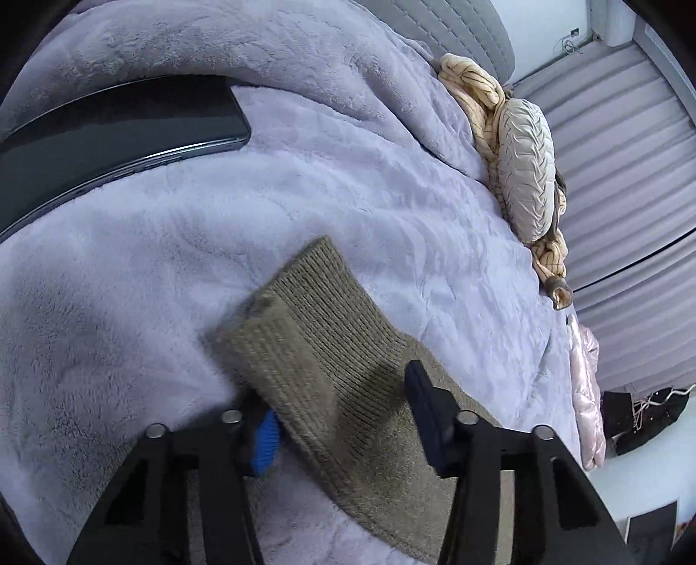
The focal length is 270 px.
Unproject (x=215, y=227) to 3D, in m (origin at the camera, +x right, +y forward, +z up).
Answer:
(-0.048, 0.085, 0.025)

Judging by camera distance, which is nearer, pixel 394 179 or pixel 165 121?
pixel 165 121

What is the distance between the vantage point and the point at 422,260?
6.55 inches

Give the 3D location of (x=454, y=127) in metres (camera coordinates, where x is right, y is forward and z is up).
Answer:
(0.196, 0.406, 0.319)

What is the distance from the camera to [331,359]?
100 mm

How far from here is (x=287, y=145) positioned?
128 mm

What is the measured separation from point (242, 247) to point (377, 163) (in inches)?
4.90

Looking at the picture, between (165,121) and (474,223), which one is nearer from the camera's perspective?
(165,121)

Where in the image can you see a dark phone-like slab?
(108, 130)

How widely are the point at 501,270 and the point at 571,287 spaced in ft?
5.30

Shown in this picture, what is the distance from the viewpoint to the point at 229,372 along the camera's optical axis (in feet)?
0.25

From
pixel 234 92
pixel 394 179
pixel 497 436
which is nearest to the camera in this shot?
pixel 497 436

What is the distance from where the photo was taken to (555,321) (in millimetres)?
597

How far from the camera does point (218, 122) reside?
0.338 ft

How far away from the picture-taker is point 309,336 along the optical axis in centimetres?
9.7

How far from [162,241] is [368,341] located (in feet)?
0.29

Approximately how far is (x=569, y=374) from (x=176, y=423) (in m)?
0.78

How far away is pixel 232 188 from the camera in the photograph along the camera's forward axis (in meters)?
0.10
